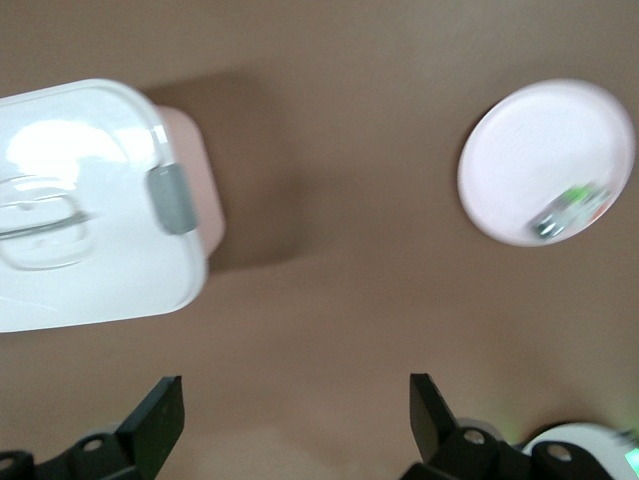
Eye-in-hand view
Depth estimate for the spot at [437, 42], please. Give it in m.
0.431 m
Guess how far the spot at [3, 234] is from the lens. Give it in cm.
40.6 cm
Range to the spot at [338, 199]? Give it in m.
0.506 m
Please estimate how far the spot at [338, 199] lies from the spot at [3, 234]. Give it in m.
0.377 m
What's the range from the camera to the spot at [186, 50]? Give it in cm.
46.9 cm
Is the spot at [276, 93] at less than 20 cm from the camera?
no
